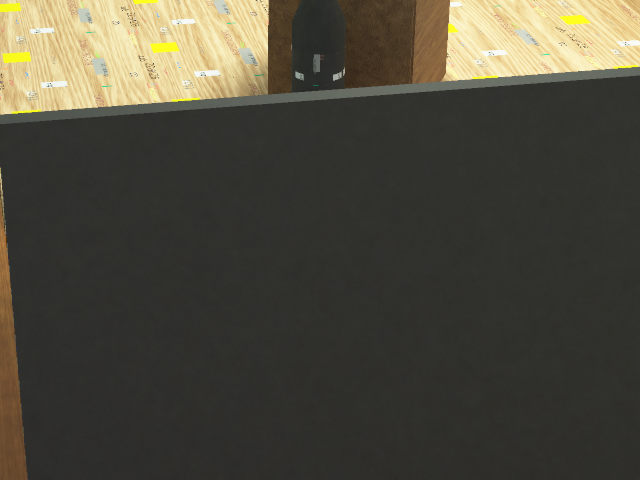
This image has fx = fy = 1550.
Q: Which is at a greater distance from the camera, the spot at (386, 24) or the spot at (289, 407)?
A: the spot at (386, 24)
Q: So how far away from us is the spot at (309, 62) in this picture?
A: 2.17 metres
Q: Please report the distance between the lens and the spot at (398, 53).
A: 2.24 metres
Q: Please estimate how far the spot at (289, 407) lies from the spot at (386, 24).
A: 0.88 metres
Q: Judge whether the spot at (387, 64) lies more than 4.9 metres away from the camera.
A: nope
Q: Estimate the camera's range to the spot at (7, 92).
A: 2.41 metres
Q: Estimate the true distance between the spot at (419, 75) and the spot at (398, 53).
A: 0.08 metres
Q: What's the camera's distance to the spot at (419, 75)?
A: 2.30 metres
